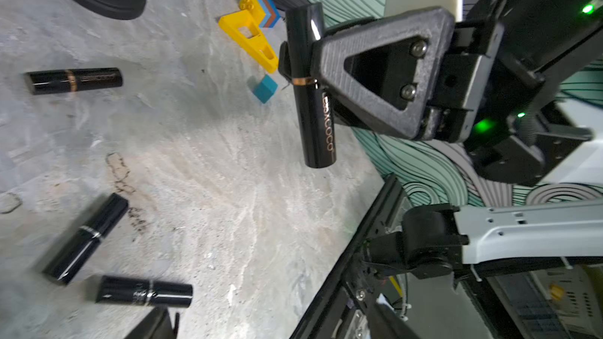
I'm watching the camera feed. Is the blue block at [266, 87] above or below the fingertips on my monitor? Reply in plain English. The blue block at [266, 87] appears above the fingertips in the photo.
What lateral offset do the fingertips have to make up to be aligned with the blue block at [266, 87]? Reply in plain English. Lining my fingers up with the blue block at [266, 87] takes a sideways move of 0.7 centimeters to the left.
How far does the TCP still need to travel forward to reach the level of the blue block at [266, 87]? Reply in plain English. The approach depth from the fingertips to the blue block at [266, 87] is about 38.7 centimeters.
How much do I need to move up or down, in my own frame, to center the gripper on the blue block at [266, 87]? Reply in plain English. In the gripper's frame, the blue block at [266, 87] sits relative to its pointing line, up or down, at 1.6 centimeters up.
